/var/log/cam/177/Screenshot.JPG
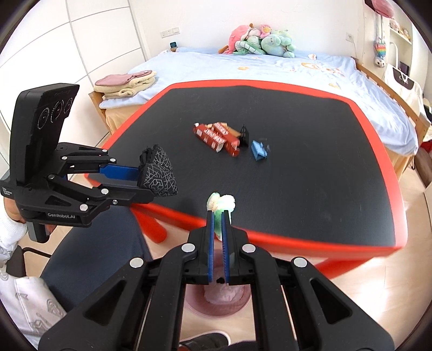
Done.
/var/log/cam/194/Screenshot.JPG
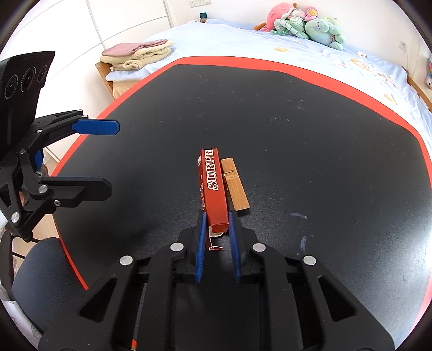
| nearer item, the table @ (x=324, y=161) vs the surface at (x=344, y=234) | The surface at (x=344, y=234) |
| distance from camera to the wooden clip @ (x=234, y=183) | 5.5 inches |
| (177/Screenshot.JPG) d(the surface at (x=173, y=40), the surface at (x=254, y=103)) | 67.2 inches |
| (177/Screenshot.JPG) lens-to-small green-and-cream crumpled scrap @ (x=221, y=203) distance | 5.0 inches |
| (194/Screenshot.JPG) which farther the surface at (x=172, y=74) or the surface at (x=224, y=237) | The surface at (x=172, y=74) |
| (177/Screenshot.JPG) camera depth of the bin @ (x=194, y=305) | 14.4 inches |
